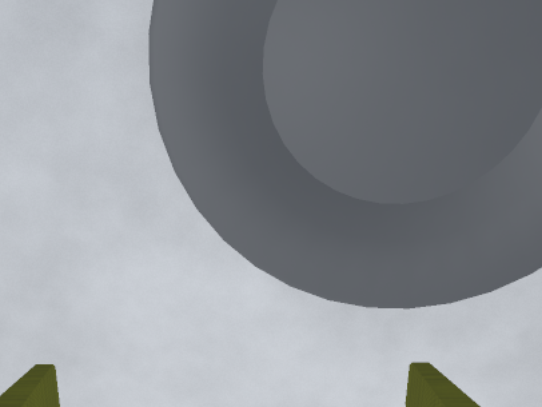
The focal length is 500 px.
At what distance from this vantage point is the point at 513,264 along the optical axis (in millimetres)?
249

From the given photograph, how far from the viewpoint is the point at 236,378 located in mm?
279

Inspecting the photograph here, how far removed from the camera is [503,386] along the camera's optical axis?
11.49 inches

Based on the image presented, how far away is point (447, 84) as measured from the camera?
0.767ft

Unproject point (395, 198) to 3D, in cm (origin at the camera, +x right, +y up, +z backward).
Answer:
(6.0, 0.3, -24.9)

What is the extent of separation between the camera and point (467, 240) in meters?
0.250

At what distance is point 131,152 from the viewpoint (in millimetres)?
236

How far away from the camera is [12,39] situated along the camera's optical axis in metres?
0.217

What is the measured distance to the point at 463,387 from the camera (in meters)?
0.291

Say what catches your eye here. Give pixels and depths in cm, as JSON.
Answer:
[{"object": "plate", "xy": [407, 75], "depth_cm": 23.1}]

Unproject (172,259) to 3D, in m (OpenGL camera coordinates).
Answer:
(-0.050, -0.029, -0.255)
